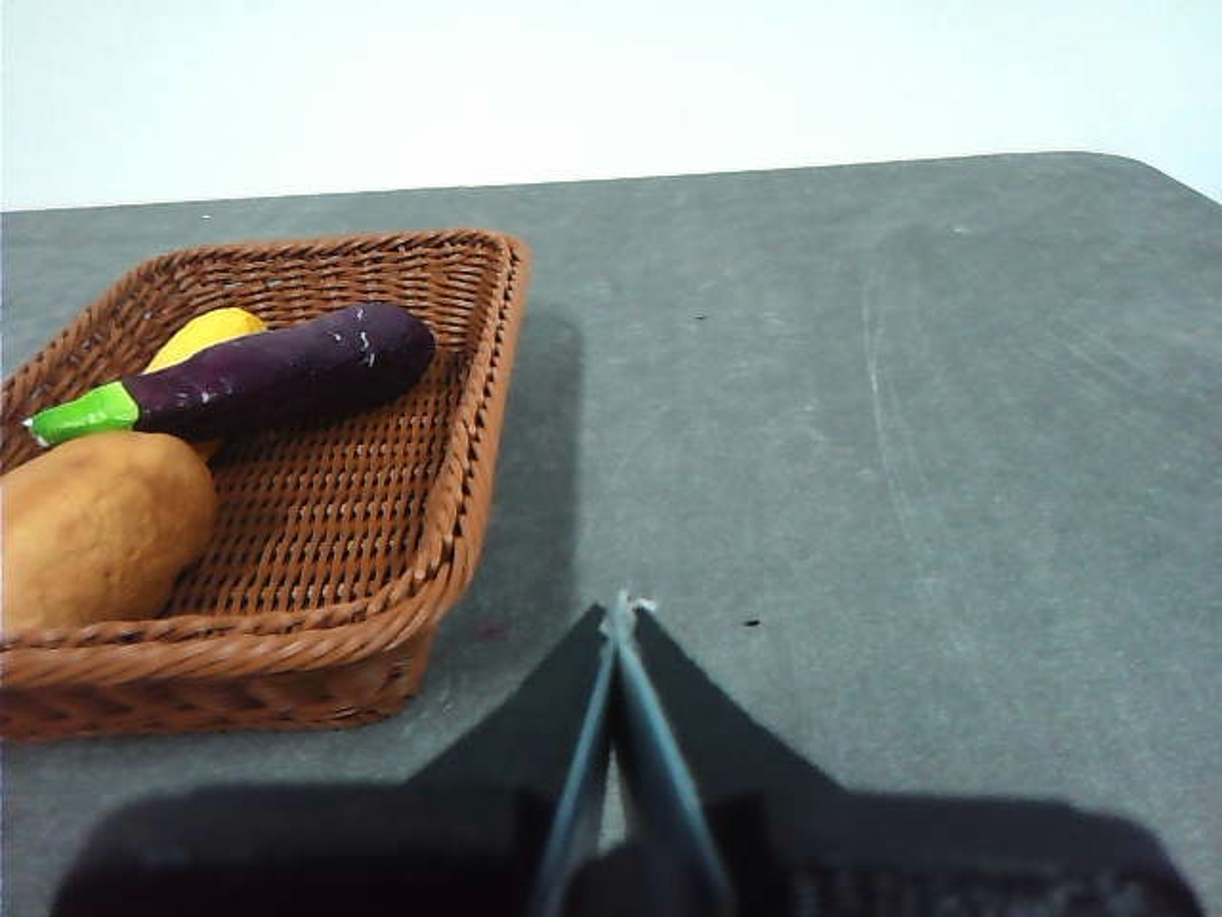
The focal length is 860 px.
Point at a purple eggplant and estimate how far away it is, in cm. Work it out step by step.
Position in the image: (266, 373)
Edges: (220, 342), (246, 432)
Size in the image = √((246 - 220)² + (432 - 342)²) = 94 px
True size ≈ 3.6 cm
Depth = focal length × true size / size in the image = 860 × 3.6 / 94 = 32.9 cm
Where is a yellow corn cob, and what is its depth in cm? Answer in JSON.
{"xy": [205, 331], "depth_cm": 37.4}
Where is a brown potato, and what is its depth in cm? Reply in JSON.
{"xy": [98, 528], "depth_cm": 25.8}
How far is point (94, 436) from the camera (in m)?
0.28
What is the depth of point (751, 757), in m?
0.08
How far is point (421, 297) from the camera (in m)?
0.45
